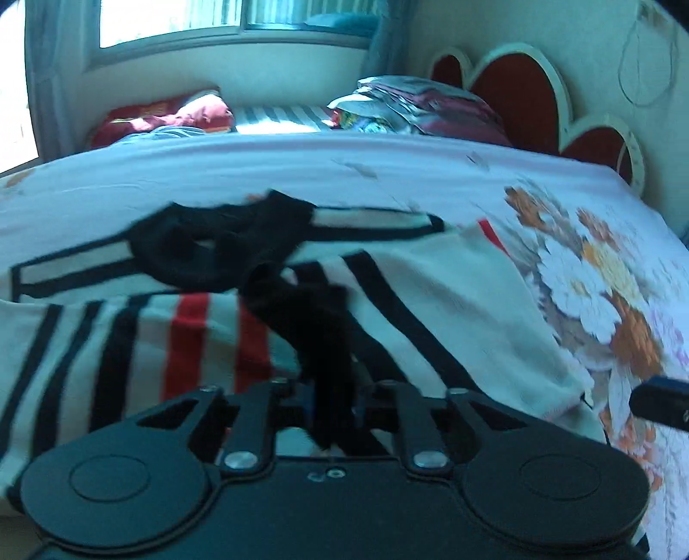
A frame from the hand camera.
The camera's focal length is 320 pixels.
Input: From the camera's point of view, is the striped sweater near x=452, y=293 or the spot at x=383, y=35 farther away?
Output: spot at x=383, y=35
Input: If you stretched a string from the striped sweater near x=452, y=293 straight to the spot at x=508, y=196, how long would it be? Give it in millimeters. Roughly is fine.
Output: 267
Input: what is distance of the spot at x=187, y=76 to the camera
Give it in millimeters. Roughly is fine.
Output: 1252
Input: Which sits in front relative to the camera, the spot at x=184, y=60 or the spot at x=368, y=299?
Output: spot at x=368, y=299
